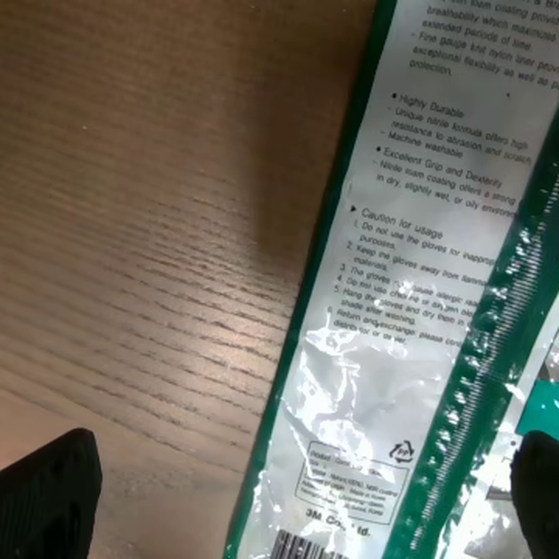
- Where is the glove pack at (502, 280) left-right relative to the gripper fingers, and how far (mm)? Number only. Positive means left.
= -59
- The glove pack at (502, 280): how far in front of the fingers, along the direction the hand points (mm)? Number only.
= 62
